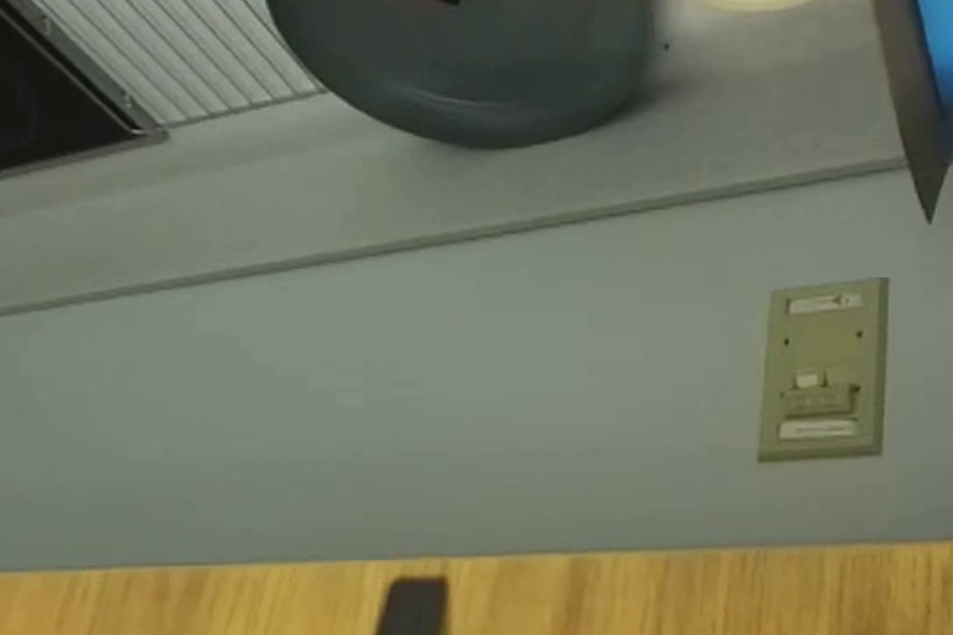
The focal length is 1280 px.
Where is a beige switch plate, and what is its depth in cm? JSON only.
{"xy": [822, 321], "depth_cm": 75.6}
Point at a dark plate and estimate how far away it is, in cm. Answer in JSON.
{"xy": [498, 72], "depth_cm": 88.2}
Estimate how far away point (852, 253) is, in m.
0.77
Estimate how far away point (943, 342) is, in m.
0.72
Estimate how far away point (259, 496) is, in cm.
90.9
